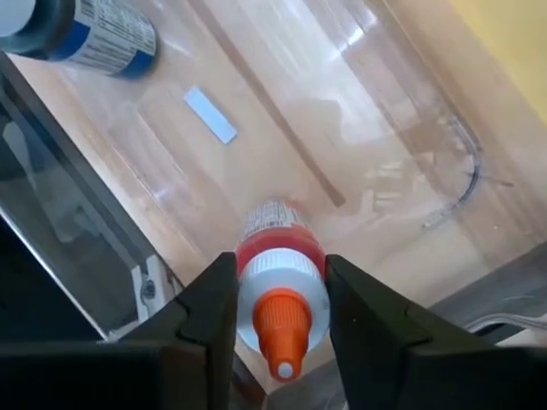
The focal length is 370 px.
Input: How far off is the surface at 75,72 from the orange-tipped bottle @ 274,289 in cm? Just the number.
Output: 17.1
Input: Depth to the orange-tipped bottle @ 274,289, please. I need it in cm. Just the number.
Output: 8.7
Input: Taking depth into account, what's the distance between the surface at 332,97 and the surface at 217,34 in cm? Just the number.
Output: 6.4
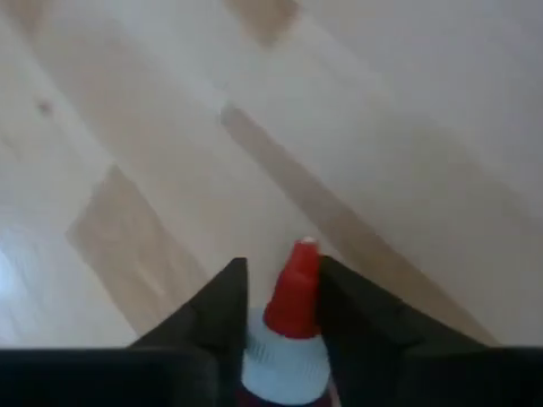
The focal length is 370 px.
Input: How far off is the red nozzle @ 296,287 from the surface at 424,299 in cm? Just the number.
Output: 3.9
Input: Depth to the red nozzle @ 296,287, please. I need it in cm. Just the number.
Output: 9.5
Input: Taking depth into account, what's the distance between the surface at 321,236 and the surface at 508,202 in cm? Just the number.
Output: 5.0
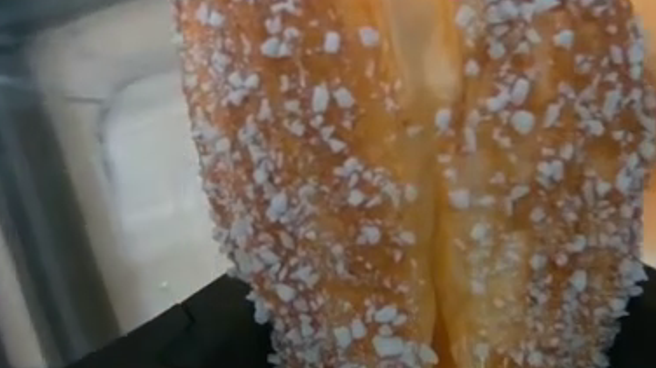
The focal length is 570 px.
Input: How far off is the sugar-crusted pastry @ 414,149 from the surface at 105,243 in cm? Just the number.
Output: 20.3
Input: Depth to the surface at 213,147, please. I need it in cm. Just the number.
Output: 7.1
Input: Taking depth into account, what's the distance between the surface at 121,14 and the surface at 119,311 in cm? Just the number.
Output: 11.9
